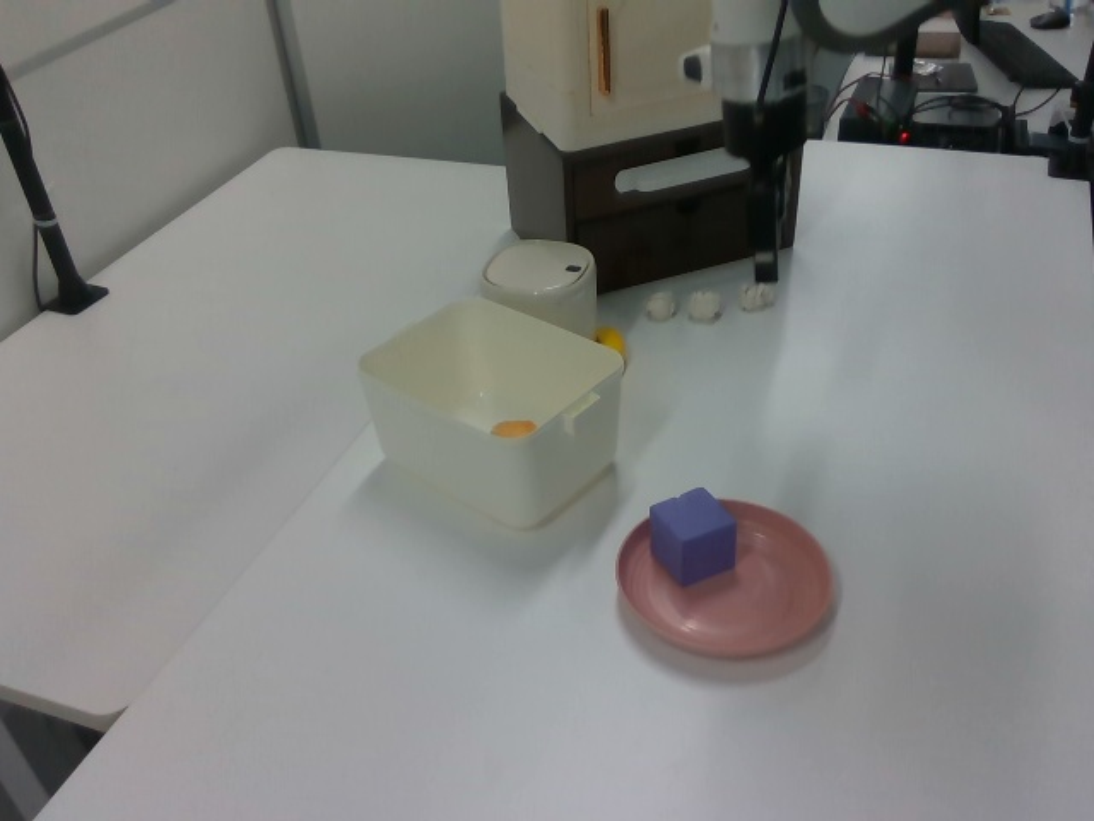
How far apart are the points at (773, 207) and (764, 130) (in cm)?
6.7
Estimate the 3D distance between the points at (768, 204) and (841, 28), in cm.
18.4
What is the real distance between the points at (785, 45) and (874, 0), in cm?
12.9
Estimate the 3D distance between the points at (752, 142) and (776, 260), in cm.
11.2
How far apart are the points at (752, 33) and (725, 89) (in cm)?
5.6
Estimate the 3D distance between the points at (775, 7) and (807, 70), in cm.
6.7
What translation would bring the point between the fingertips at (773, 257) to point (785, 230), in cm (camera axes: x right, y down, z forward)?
1.8, -3.1, 2.7
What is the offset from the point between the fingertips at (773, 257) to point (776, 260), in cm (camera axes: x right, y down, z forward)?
-0.8, 1.1, -5.3
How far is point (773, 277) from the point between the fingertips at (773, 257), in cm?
5.6
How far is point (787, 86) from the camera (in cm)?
88.9
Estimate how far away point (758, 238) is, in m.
0.94
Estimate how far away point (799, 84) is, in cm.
89.3
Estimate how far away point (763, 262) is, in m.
0.97
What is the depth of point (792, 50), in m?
0.87
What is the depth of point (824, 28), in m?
0.77
